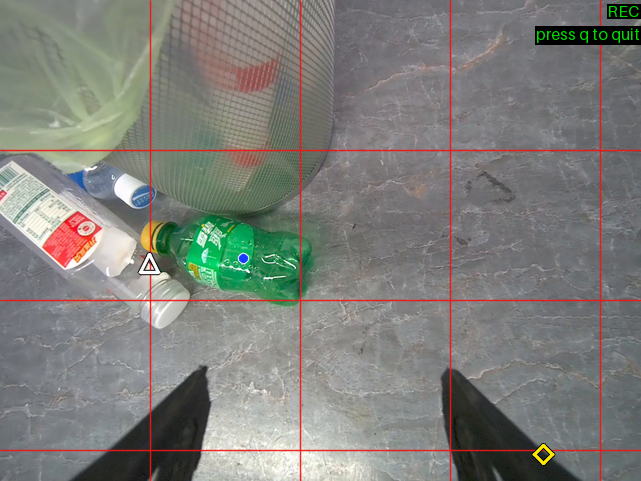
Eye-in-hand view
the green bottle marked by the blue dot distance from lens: 227 millimetres
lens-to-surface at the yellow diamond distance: 64 millimetres
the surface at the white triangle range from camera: 262 millimetres
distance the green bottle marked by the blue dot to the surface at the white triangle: 107 millimetres
